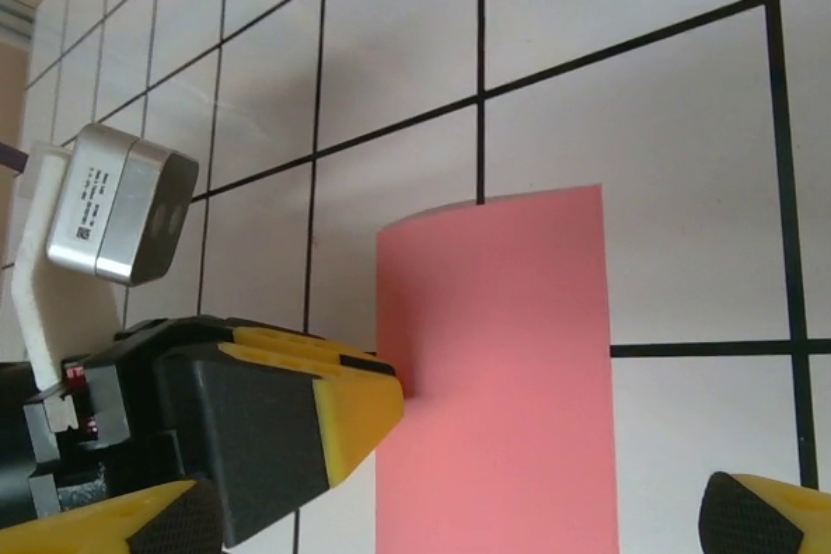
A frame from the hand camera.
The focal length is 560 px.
fingertip plane to the pink paper at [496, 480]:
76 mm
the pink paper at [496, 480] L/R:
right
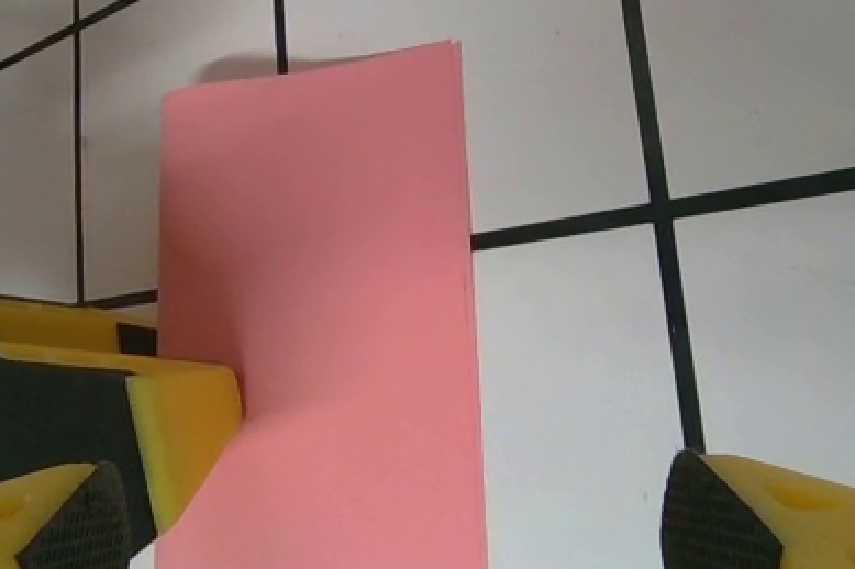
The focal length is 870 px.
fingertip plane to the pink paper at [324, 565]:
82 mm
the pink paper at [324, 565] L/R:
left
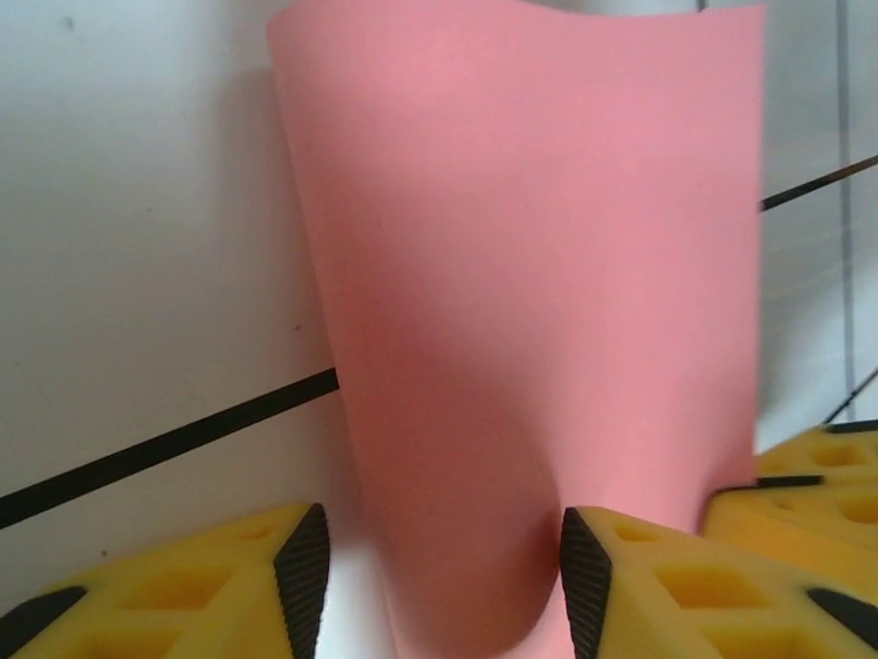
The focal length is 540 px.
fingertip plane to the pink paper at [528, 177]:
33 mm
the pink paper at [528, 177] L/R:
right
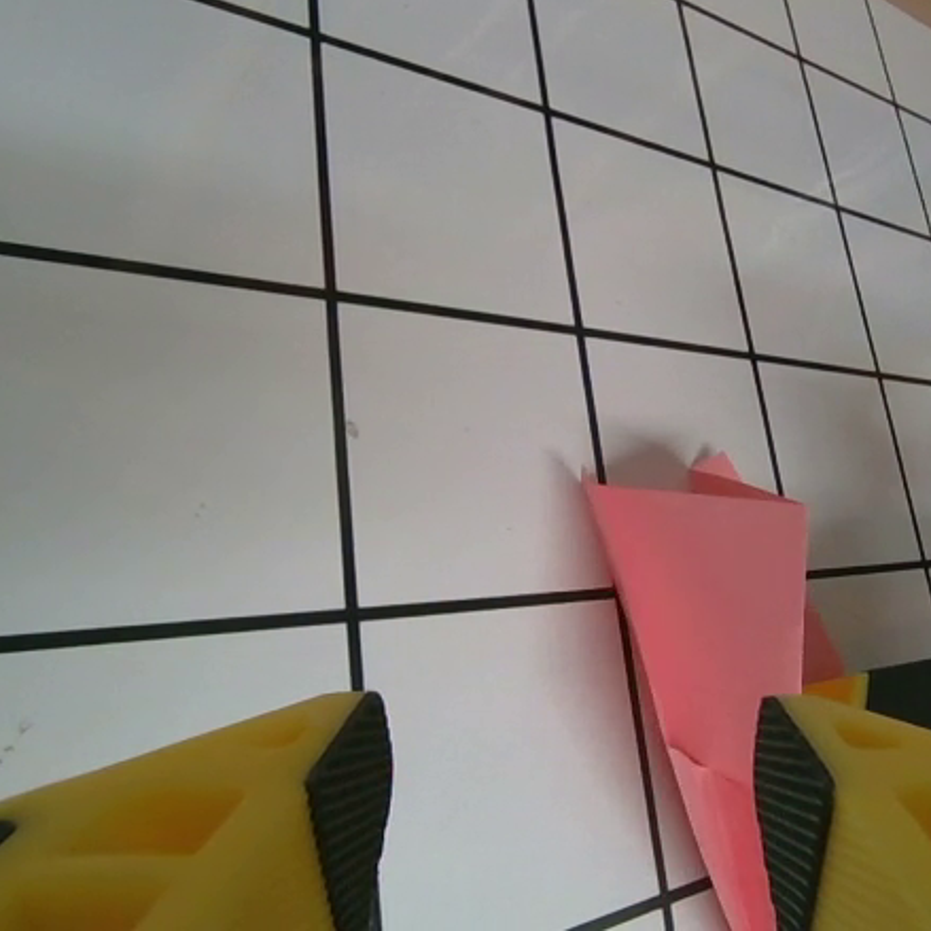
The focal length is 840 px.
fingertip plane to the paper at [707, 560]:
167 mm
the paper at [707, 560] L/R:
right
